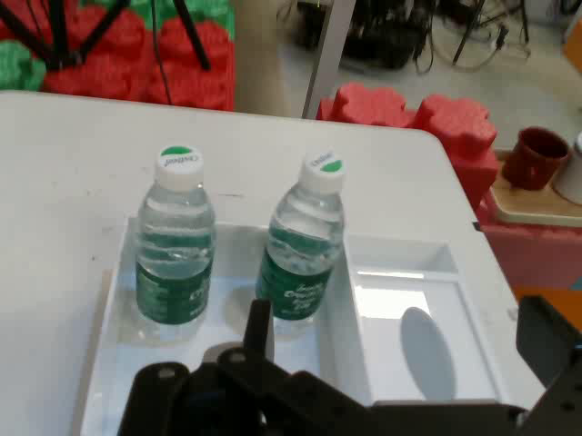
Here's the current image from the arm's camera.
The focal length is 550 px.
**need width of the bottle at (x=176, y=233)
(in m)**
roughly 0.056 metres

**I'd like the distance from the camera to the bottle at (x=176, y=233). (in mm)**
389 millimetres.

